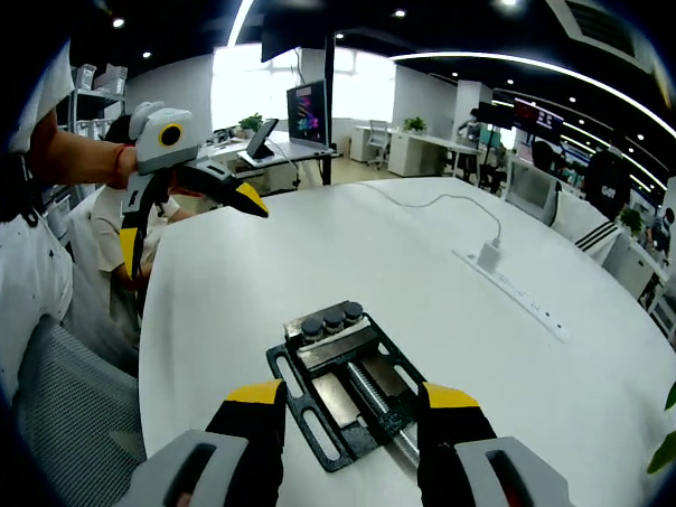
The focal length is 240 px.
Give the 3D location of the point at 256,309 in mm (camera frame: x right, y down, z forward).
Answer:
(-111, 75, 304)

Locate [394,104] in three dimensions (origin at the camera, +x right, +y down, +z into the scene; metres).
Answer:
(1.137, -3.130, 4.158)

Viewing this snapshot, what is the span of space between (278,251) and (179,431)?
33.5 cm

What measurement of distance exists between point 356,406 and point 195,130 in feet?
1.076

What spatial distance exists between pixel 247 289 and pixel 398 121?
5165 millimetres

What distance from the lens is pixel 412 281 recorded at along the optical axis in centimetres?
36.5

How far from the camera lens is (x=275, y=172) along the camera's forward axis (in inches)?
102.15

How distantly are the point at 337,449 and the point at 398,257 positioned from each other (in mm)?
329

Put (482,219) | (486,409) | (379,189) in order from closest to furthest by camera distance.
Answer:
(486,409) < (482,219) < (379,189)

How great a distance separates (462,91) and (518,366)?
19.244 feet

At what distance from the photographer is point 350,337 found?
22.0 cm

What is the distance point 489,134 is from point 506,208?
2.907 m

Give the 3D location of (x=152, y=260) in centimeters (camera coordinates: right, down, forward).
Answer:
(-68.7, 1.0, 68.5)

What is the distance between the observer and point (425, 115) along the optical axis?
4.514 m

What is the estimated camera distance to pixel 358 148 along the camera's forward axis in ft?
13.313

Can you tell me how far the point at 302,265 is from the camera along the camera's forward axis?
1.281 feet

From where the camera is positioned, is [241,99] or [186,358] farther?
[241,99]

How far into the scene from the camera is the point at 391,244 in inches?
17.96

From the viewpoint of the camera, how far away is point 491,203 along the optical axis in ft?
2.517

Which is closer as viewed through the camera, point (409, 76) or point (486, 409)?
point (486, 409)

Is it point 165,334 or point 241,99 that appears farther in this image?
point 241,99

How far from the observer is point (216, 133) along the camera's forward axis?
2.833m

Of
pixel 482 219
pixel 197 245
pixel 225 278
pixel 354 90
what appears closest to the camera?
pixel 225 278
